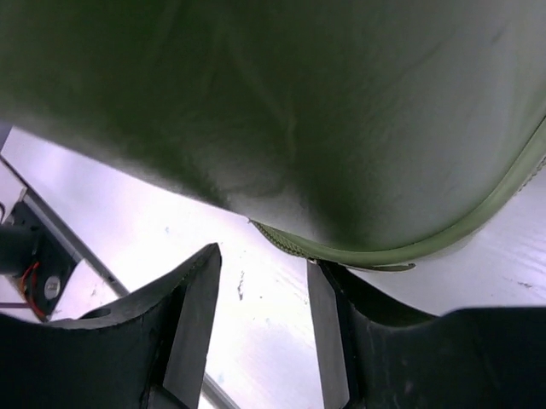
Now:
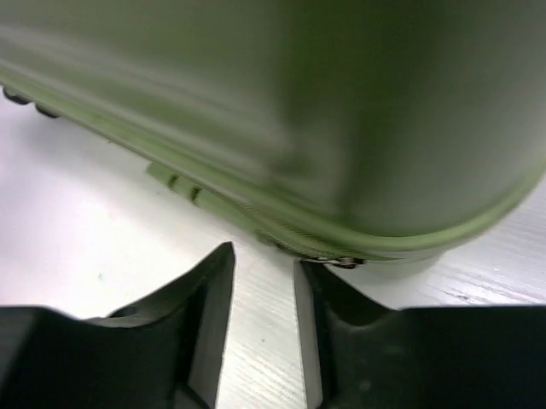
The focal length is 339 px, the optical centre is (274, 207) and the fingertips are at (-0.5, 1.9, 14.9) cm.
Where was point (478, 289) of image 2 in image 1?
[544, 278]
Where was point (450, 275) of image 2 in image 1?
[507, 256]
